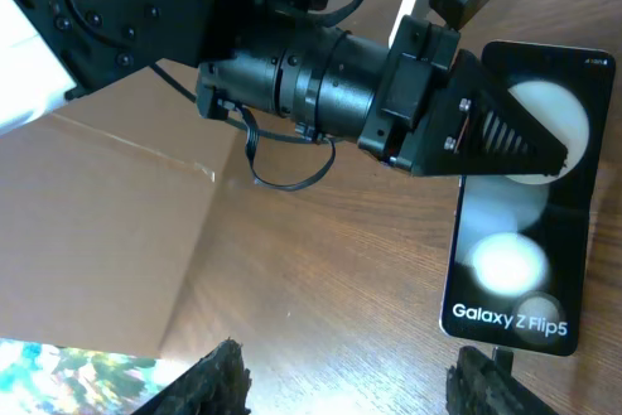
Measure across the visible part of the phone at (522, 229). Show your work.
Actual size ≈ 16.1 cm
Edge pixels: (506, 346), (549, 45)
Size in pixels = √((549 − 506)² + (346 − 45)²) = 304 px
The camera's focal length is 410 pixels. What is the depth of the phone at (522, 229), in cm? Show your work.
Distance = focal length × actual size / size in pixels = 410 × 16.1 / 304 = 21.7 cm
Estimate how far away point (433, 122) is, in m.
0.19
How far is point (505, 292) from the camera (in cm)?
21.4
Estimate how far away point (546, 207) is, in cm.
21.0
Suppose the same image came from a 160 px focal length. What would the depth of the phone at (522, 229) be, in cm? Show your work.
Distance = focal length × actual size / size in pixels = 160 × 16.1 / 304 = 8.5 cm
